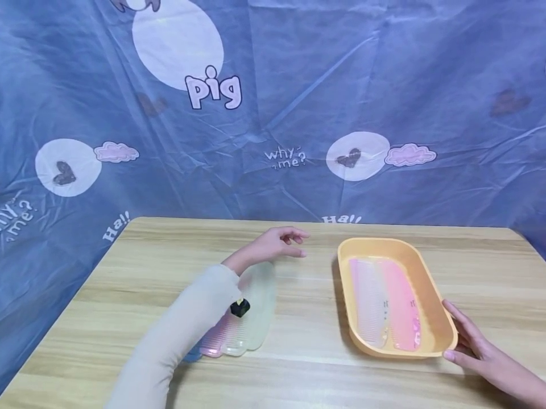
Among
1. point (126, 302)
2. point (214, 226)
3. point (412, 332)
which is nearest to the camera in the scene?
point (412, 332)

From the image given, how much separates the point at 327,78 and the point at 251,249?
348mm

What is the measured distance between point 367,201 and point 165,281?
50.4cm

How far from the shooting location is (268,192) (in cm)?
64.3

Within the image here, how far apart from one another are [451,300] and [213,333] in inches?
17.79

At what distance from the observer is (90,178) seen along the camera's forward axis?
0.57 meters

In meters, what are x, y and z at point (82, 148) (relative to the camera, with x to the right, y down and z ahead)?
(-0.390, -0.127, 0.535)

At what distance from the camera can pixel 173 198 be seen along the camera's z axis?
0.67m

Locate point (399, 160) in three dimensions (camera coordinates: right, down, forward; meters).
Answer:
(0.262, -0.101, 0.550)

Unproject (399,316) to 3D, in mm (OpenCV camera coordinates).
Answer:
(230, 227, 483)

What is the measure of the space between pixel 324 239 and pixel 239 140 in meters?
0.33

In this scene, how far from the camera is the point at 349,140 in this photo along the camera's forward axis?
0.52m

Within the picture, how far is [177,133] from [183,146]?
32mm

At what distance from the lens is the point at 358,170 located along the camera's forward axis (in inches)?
22.51

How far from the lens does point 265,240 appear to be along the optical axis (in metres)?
0.48

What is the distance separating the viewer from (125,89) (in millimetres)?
459

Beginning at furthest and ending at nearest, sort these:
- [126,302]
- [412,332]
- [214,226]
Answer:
[214,226] → [126,302] → [412,332]

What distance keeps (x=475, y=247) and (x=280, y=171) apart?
1.604ft

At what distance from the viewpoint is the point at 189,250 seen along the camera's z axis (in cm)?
65.3

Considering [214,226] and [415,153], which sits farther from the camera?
[214,226]

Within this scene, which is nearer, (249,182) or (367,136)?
(367,136)

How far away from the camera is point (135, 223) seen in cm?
71.5

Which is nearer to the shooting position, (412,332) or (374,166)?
(412,332)
